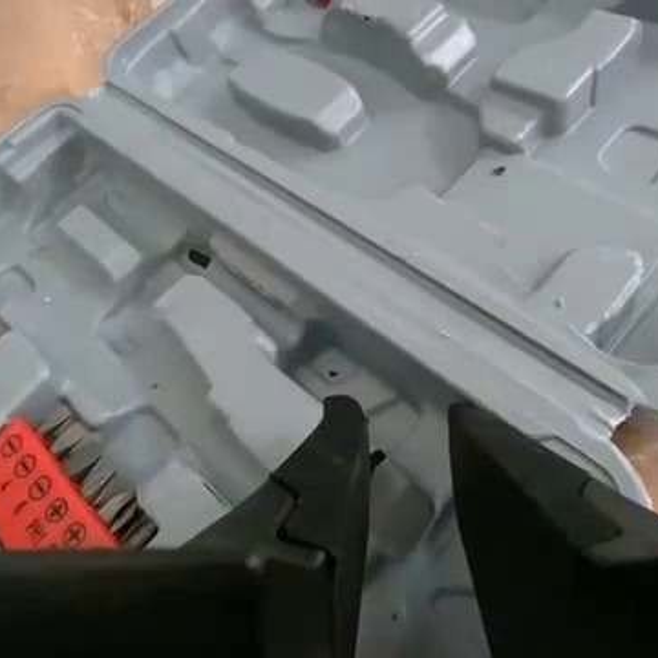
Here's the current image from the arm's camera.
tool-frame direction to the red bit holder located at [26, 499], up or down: down
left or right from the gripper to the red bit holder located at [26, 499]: left
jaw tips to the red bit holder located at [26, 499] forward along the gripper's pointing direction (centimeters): 0.9
